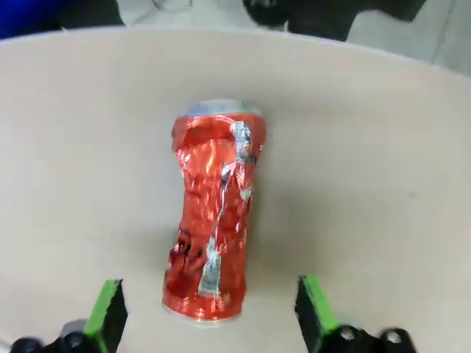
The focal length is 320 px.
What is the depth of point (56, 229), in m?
0.243
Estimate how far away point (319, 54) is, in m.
0.198
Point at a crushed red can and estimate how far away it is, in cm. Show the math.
Pixel: (213, 219)
Edges: (197, 320), (222, 106)
Size in pixels = sqrt((222 - 197)^2 + (320 - 106)^2) = 215 px
True size ≈ 12.1 cm
Depth = focal length * true size / size in pixels = 320 * 12.1 / 215 = 18.0 cm
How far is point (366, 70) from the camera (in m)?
0.193
